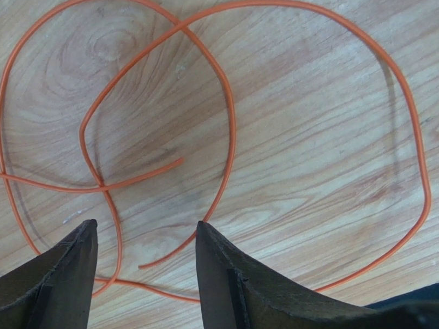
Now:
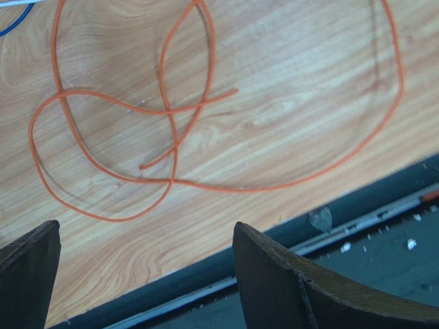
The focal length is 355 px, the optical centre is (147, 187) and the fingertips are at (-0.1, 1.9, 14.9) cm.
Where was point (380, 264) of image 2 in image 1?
out of view
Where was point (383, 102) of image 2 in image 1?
[399, 209]
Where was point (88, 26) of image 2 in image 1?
out of view
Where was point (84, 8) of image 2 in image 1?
out of view
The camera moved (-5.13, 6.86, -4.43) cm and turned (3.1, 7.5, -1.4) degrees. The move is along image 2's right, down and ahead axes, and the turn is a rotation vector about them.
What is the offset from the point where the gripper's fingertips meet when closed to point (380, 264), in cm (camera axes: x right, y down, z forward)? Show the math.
Match in image 1: out of view, so can't triangulate
Depth by eye: about 24.9 cm
Right of the camera: about 16.5 cm
Down from the camera: about 5.5 cm
From the fingertips = (right, down, depth) - fingertips = (16.5, 5.5, 24.9) - (-0.1, 1.9, 14.9) = (16.6, 3.6, 10.0) cm
Would closing now pinch that exact spot? no
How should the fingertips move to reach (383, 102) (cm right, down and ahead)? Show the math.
Match in image 1: (399, 209)
Lens distortion: small
With the camera's turn undone = (399, 209) rotated by (-3.1, -7.5, 1.4) degrees = (335, 231)
Shift in y = 231 - 102 = 129 px
Pixels from centre = 231 - 187 = 44 px
Depth = (focal length * move down - pixels from centre * move ahead) / shift = (355 * 6.86 - 44 * (-4.43)) / 129 = (2435.3 - (-194.92)) / 129 = 2630.22 / 129 = 20.4 cm
Right of the camera: about 13.7 cm
Down from the camera: about -5.0 cm
From the fingertips = (right, down, depth) - fingertips = (13.7, -5.0, 20.4) - (-0.1, 1.9, 14.9) = (13.8, -6.9, 5.5) cm
Would closing now pinch that exact spot? no
